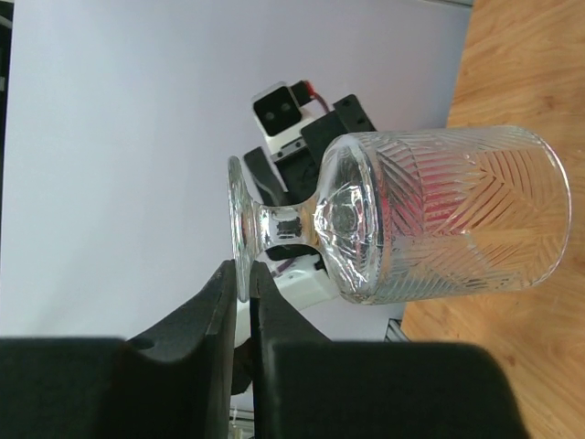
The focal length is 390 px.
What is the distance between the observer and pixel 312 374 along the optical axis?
0.105 ft

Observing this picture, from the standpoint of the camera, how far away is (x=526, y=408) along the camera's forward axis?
1.678 feet

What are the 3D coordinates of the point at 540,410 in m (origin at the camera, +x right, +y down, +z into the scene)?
(0.293, 0.226, 0.489)

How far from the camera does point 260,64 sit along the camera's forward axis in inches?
32.95

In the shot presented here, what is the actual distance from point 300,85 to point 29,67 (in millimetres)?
722

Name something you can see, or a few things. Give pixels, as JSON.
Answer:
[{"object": "glass", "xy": [425, 215]}]

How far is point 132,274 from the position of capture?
887 millimetres

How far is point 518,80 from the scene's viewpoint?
628 mm

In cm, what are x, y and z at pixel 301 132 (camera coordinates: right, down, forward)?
(0.8, -8.6, 38.8)

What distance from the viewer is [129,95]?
81.9cm

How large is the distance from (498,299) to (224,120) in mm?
614

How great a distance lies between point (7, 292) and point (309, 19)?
0.920m

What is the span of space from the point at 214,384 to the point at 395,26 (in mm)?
928

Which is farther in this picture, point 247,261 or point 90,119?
point 90,119

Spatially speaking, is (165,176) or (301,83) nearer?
(301,83)

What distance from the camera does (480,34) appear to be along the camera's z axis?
0.763 m

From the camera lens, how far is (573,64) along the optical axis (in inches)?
20.69

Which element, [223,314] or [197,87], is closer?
[223,314]
